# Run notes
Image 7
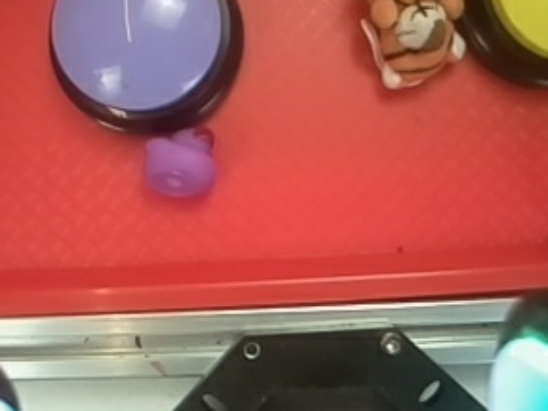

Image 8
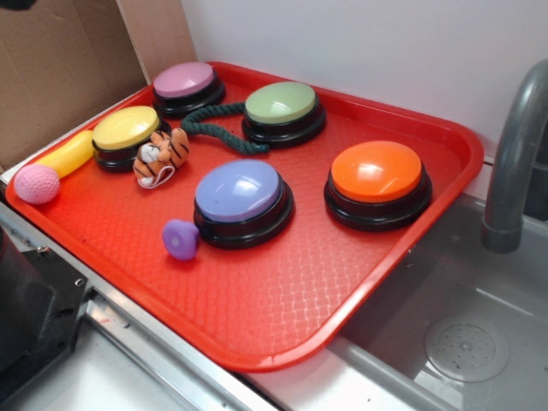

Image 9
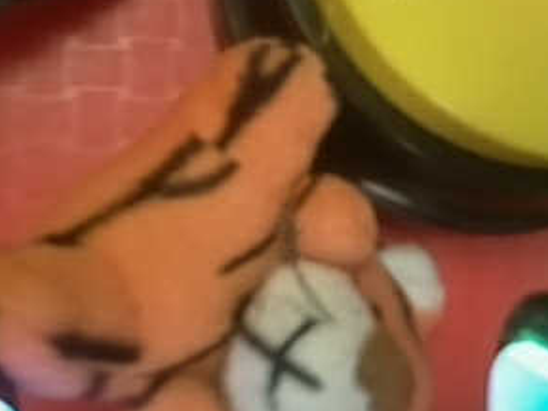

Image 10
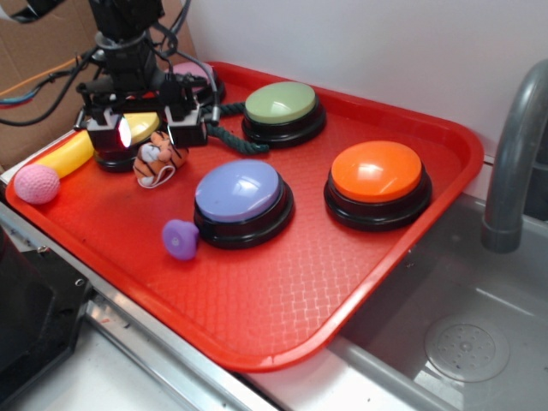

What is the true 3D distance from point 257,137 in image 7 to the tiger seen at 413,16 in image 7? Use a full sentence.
Taking depth into account, point 257,137 in image 7 and the tiger seen at 413,16 in image 7 are 0.087 m apart.
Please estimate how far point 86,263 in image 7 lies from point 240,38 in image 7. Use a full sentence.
Going straight from point 86,263 in image 7 to point 240,38 in image 7 covers 0.124 m.
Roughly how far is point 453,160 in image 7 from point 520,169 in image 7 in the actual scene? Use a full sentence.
The actual distance between point 453,160 in image 7 and point 520,169 in image 7 is close to 0.032 m.
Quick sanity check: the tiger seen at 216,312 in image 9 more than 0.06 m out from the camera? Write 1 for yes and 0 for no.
1
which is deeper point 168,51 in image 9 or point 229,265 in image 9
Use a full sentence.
Seen from the camera, of point 168,51 in image 9 and point 229,265 in image 9 the further one is point 168,51 in image 9.
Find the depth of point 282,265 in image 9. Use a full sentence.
Point 282,265 in image 9 appears at a camera distance of 0.078 m.
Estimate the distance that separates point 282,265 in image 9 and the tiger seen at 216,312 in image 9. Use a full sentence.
The estimated distance from the tiger seen at 216,312 in image 9 to point 282,265 in image 9 is 0.010 m.
